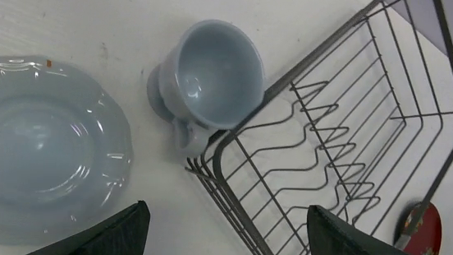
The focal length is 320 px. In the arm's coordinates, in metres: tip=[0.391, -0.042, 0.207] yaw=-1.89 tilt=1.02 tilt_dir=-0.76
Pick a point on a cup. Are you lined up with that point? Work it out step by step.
Cup: at (206, 86)
Where the gripper would land, going straight down: (121, 188)
Gap right in the image ~ 0.073 m
Gap up in the image ~ 0.100 m
Image right, in the arm's axes = (cos(yaw), sin(yaw)) = (cos(-1.89), sin(-1.89)) = (-0.314, -0.949)
Image up, in the arm's axes = (-sin(yaw), cos(yaw)) = (0.949, -0.314)
Move = gap right * image right + gap up * image up = 0.073 * (-0.314, -0.949) + 0.100 * (0.949, -0.314) = (0.072, -0.101) m
New position = tip + move = (0.391, -0.042) + (0.072, -0.101) = (0.463, -0.143) m
Length of the move = sqrt(0.072**2 + (-0.101)**2) = 0.124 m
Lined up (within 0.02 m)? 0.124 >= 0.02, so no
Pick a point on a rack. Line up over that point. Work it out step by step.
Rack: at (361, 128)
Where the gripper would land, going straight down: (121, 188)
Gap right in the image ~ 0.373 m
Gap up in the image ~ 0.088 m
Image right, in the arm's axes = (cos(yaw), sin(yaw)) = (cos(-1.89), sin(-1.89)) = (-0.314, -0.949)
Image up, in the arm's axes = (-sin(yaw), cos(yaw)) = (0.949, -0.314)
Move = gap right * image right + gap up * image up = 0.373 * (-0.314, -0.949) + 0.088 * (0.949, -0.314) = (-0.034, -0.382) m
New position = tip + move = (0.391, -0.042) + (-0.034, -0.382) = (0.357, -0.424) m
Length of the move = sqrt((-0.034)**2 + (-0.382)**2) = 0.384 m
Lined up already (within 0.02 m)? 0.384 >= 0.02, so no
